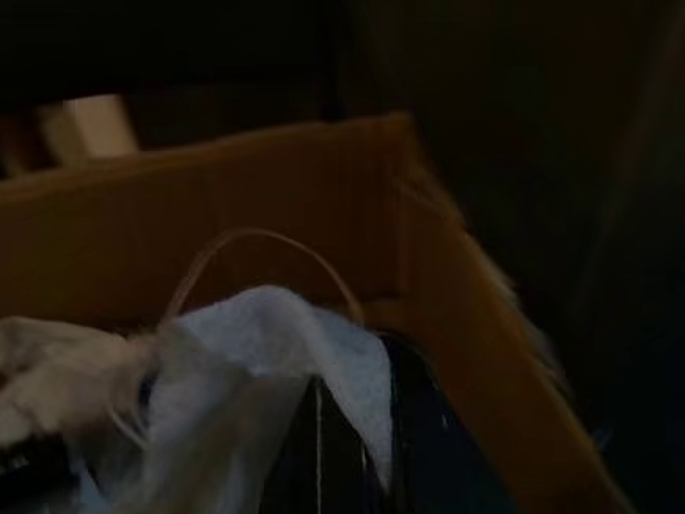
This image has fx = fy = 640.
[INFO] excess range of pixel (126, 346) relative to pixel (423, 483): 316 mm
[INFO] pixel (443, 472) range from camera: 74 mm
[INFO] Euclidean distance pixel (126, 346) to pixel (299, 469): 340 mm
[INFO] depth at pixel (299, 469): 75 mm
[INFO] Euclidean distance pixel (423, 483) to pixel (478, 467): 8 mm
[INFO] pixel (113, 201) behind pixel (297, 477) (depth): 356 mm
